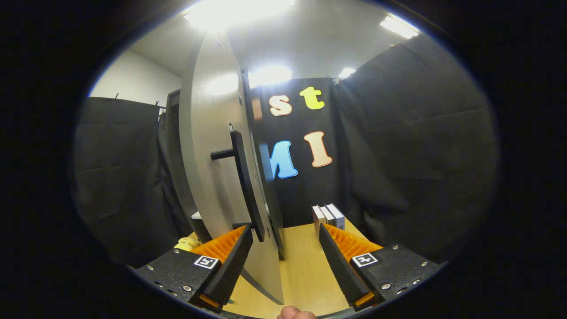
**Depth to the wooden table located at (x=301, y=261), please.
[A] 51.4 cm
[B] 26.1 cm**
A

**Estimate the real-world distance between the spot at pixel (x=313, y=241) and the wooden table located at (x=301, y=261).
[A] 8.3 cm
[B] 18.1 cm**
B

**How far from the camera would you say the spot at pixel (x=289, y=190) is?
[A] 61.6 cm
[B] 107.7 cm**
B

**Which one is closer to the lens, the spot at pixel (x=381, y=139) or the spot at pixel (x=306, y=119), in this image?
[A] the spot at pixel (x=306, y=119)
[B] the spot at pixel (x=381, y=139)**
B

**The spot at pixel (x=313, y=241) vs the spot at pixel (x=307, y=78): is the first one farther from the camera?
[A] No
[B] Yes**
A

